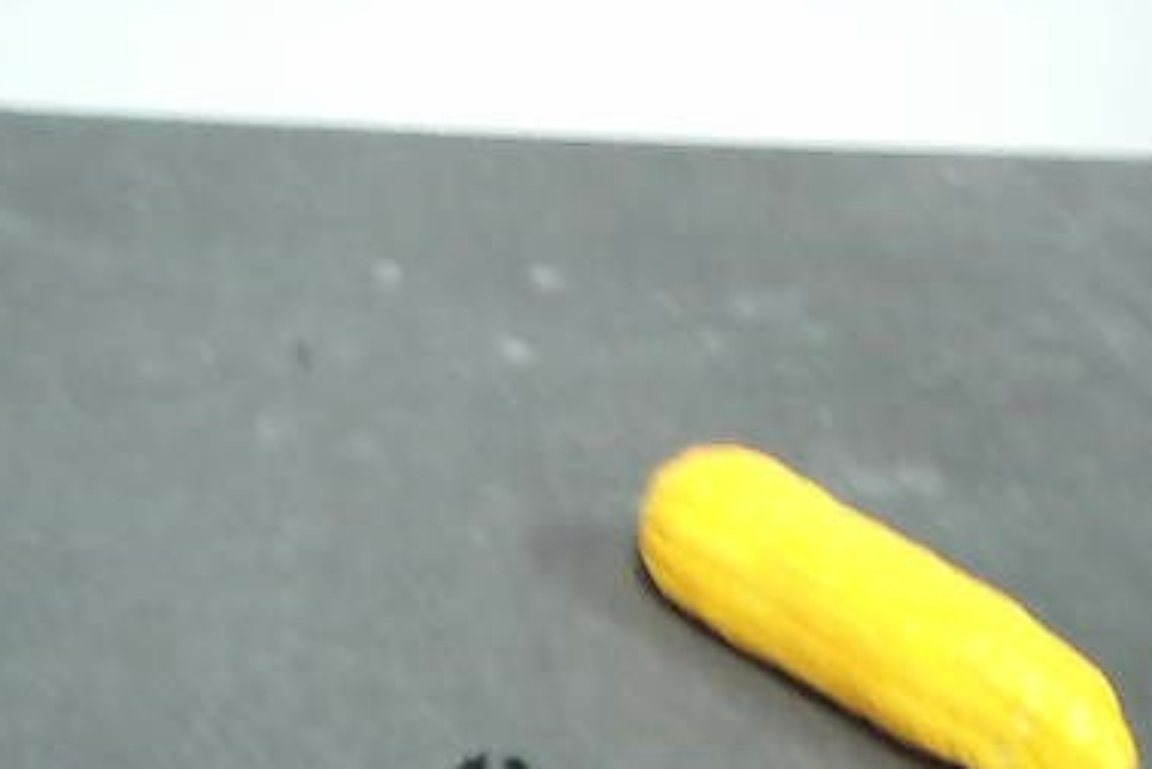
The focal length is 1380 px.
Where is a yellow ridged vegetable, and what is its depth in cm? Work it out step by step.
Position in the image: (776, 563)
Edges: (850, 706), (937, 556)
Apparent size = √((937 − 850)² + (706 − 556)²) = 173 px
Real size ≈ 4.1 cm
Distance from the camera = focal length × real size / apparent size = 1380 × 4.1 / 173 = 32.7 cm
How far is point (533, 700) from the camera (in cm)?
33.3
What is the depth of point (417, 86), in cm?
70.8
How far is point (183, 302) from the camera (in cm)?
52.0
